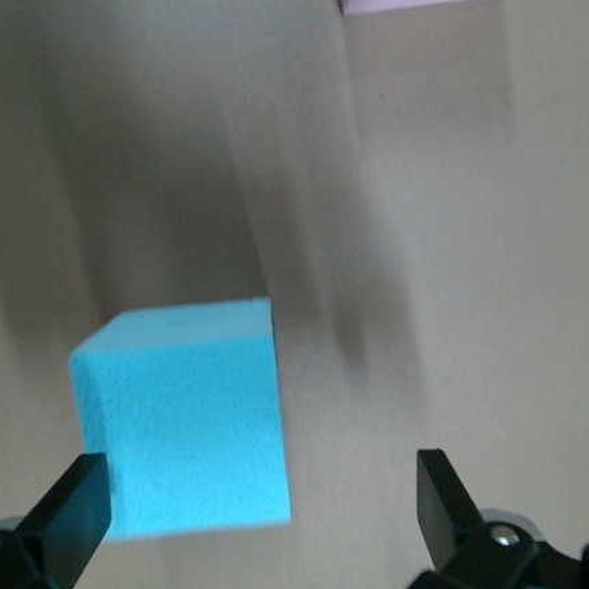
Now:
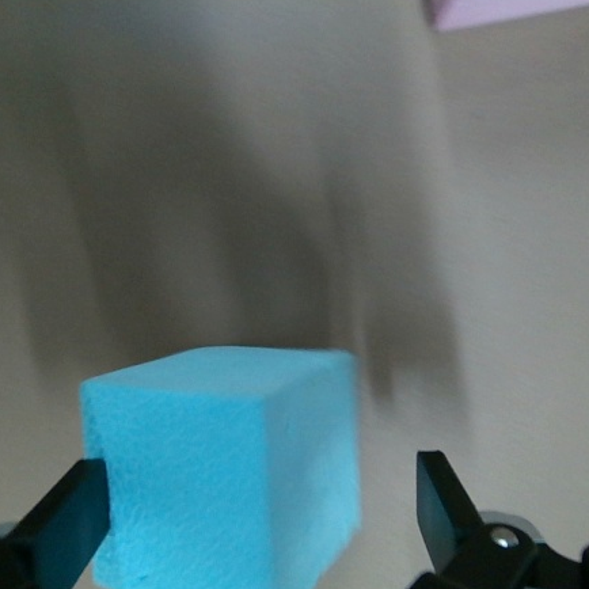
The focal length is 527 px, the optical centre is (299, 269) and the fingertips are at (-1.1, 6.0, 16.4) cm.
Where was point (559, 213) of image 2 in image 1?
[457, 187]
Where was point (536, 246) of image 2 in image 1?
[438, 217]
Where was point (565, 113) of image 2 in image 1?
[458, 95]
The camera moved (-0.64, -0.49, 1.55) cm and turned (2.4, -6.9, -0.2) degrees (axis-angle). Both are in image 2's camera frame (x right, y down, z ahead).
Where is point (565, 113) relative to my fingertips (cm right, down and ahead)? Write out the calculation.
Match in image 1: (458, 95)
Lens distortion: small
Without the rotation = (458, 95) rotated by (-2.4, 6.9, 0.2) degrees = (528, 113)
Disparity in x = 528 − 565 = -37 px
Pixels from centre = 528 − 299 = 229 px
Depth = (focal length × move right − pixels from centre × move ahead) ÷ disparity = (527 × (-0.64) − 229 × 1.55) ÷ (-37) = (-337.28 − 354.95) ÷ (-37) = -692.23 ÷ (-37) = 18.7 cm
Right of the camera = (x − centre x) × depth ÷ focal length = (565 − 299) × 18.7 ÷ 527 = 9.4 cm
Down from the camera = (y − centre y) × depth ÷ focal length = (113 − 269) × 18.7 ÷ 527 = -5.5 cm
From the fingertips = (right, down, depth) − fingertips = (9.4, -5.5, 18.7) − (-1.1, 6.0, 16.4) = (10.5, -11.5, 2.3) cm
Would the fingertips close on that exact spot? no
